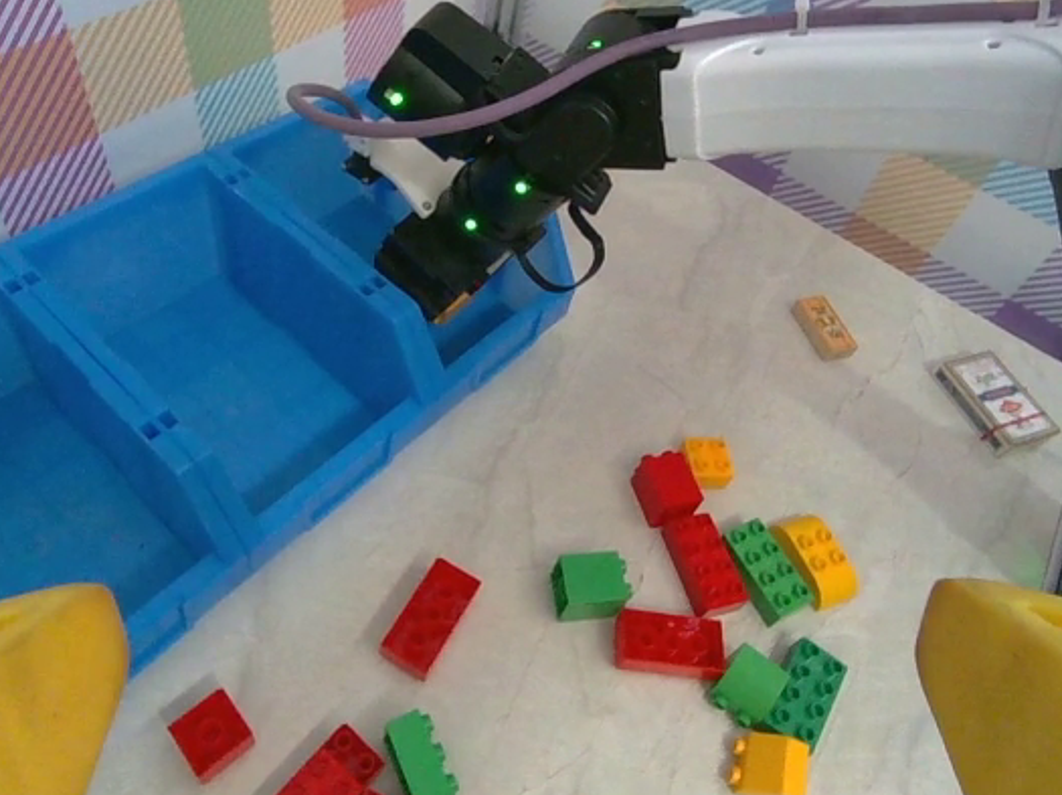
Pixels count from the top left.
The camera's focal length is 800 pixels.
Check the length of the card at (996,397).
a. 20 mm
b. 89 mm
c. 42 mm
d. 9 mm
b
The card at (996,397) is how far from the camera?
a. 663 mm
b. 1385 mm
a
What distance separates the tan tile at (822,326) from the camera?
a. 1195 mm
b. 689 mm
b
